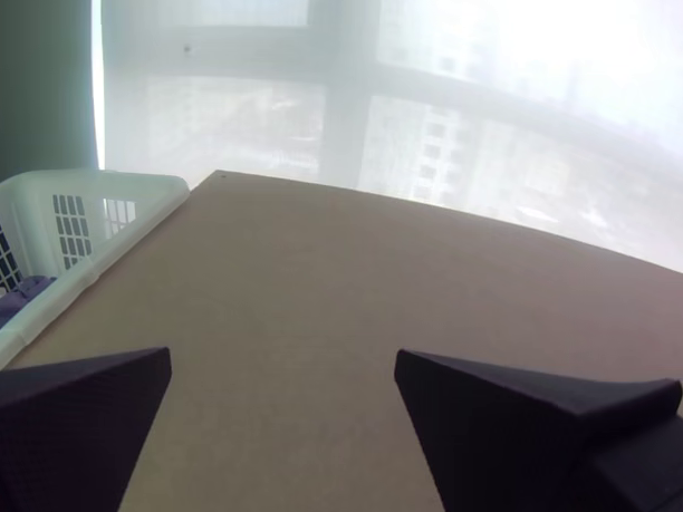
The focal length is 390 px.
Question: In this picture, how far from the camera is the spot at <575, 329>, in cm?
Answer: 35.4

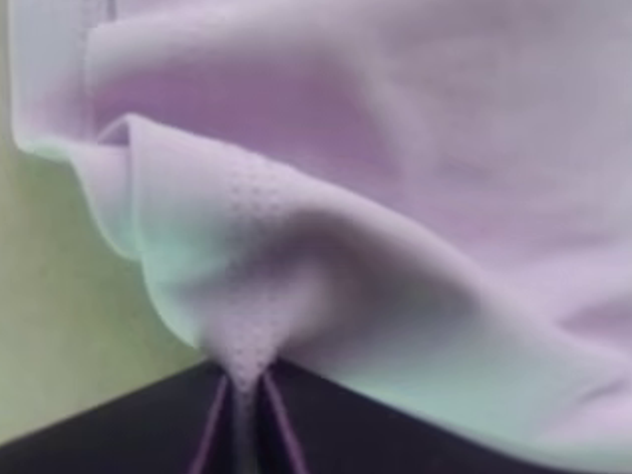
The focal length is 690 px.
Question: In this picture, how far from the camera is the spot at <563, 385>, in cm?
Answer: 13.4

